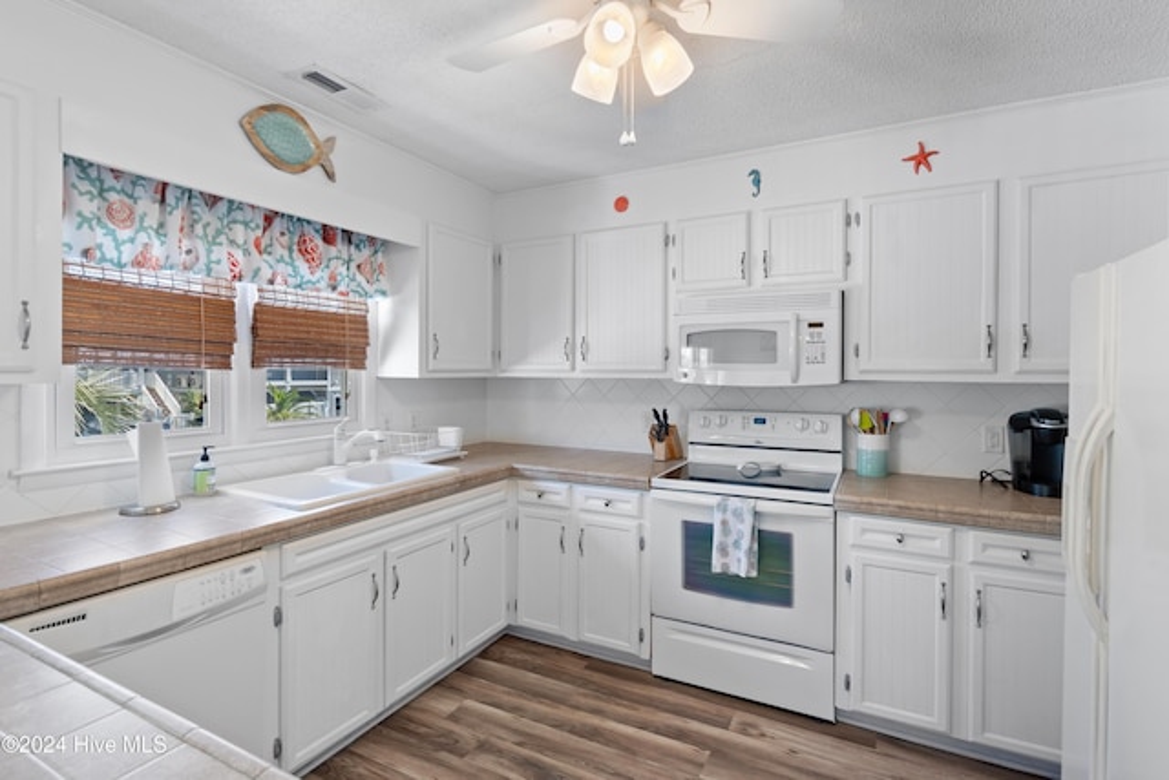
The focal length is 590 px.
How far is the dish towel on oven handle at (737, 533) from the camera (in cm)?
239.8
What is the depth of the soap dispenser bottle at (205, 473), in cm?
212.1
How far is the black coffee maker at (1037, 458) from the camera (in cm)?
218.8
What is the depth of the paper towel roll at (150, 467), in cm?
188.4
